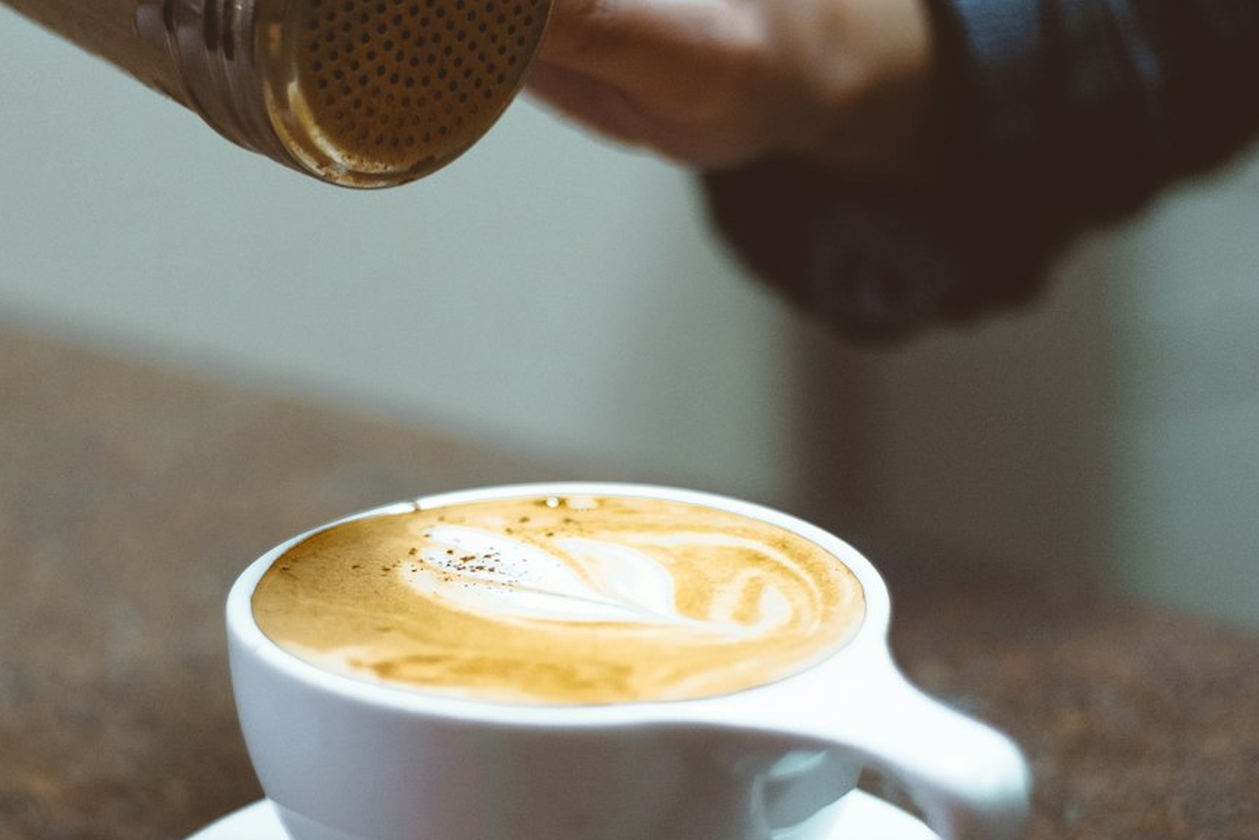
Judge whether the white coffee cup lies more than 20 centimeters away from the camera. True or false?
true
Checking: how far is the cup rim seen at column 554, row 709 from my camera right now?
approx. 46.2 centimeters
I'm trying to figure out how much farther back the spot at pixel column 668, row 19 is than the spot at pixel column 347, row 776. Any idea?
approx. 18.6 centimeters
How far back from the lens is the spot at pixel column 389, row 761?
approx. 46.9 centimeters
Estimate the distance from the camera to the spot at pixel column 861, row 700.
approx. 46.4 centimeters
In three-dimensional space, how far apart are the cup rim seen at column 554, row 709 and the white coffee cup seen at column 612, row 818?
approx. 1.9 centimeters
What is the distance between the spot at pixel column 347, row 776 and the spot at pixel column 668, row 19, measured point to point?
approx. 24.6 centimeters
